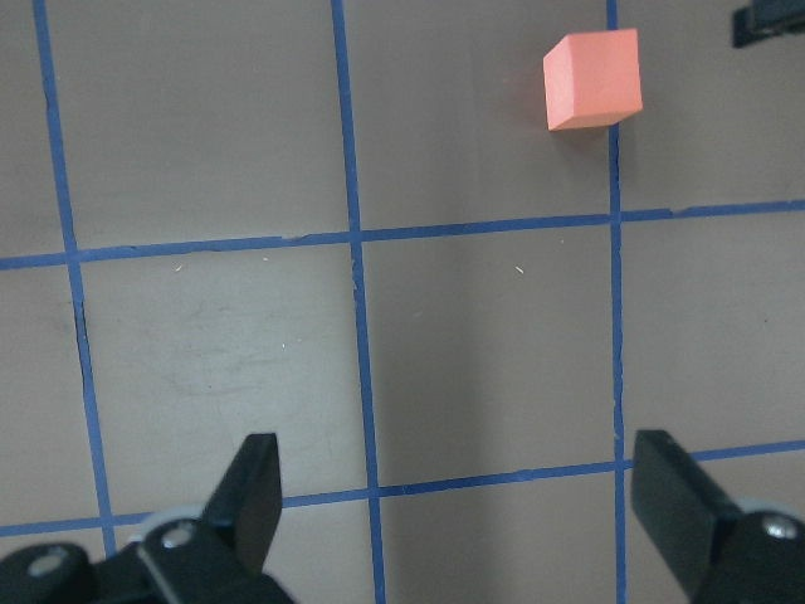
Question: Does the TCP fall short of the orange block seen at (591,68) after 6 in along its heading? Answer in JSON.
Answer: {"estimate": true}

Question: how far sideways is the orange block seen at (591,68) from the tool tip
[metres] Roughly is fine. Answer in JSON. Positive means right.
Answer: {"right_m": 0.12}

